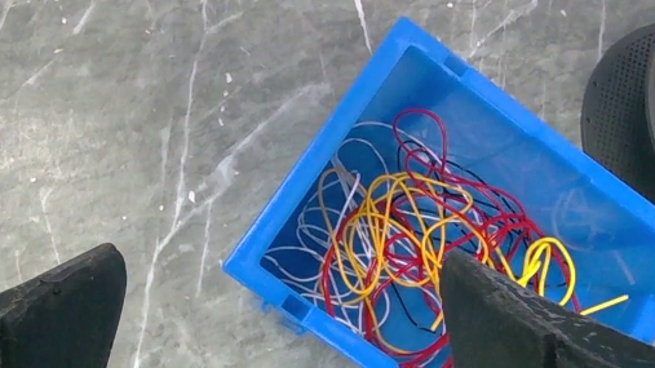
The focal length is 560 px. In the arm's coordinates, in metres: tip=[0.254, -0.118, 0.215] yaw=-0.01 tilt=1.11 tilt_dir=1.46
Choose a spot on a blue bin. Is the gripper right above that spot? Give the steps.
Blue bin: pixel (641, 257)
Spot straight below the gripper: (246, 278)
Offset right in the image ≈ 0.225 m
Offset up in the image ≈ 0.017 m
Image right, in the arm's axes = (cos(yaw), sin(yaw)) = (cos(-0.01), sin(-0.01)) = (1.000, -0.010)
Image up, in the arm's axes = (-sin(yaw), cos(yaw)) = (0.010, 1.000)
Move = offset right · image right + offset up · image up = 0.225 · (1.000, -0.010) + 0.017 · (0.010, 1.000) = (0.225, 0.015) m
New position = tip + move = (0.254, -0.118) + (0.225, 0.015) = (0.479, -0.103) m
Length of the move = √(0.225² + 0.015²) = 0.225 m
Lined up (within 0.02 m)? 0.225 ≥ 0.02, so no
